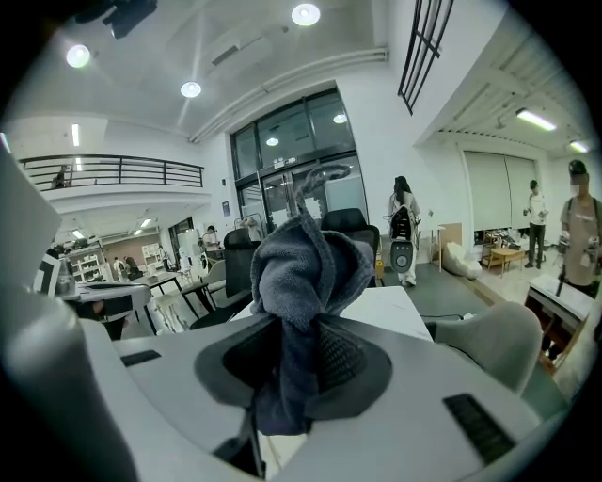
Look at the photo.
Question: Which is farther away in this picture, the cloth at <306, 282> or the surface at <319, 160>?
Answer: Looks like the surface at <319, 160>.

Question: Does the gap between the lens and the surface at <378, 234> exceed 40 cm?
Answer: yes

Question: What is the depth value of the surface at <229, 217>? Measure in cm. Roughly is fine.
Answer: Roughly 396 cm from the viewpoint.

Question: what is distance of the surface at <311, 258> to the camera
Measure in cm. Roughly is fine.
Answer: It's about 10 cm away.

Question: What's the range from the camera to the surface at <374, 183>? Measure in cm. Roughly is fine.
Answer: That's 256 cm.

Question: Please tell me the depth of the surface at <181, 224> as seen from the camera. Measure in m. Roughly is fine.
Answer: Its depth is about 5.04 m.

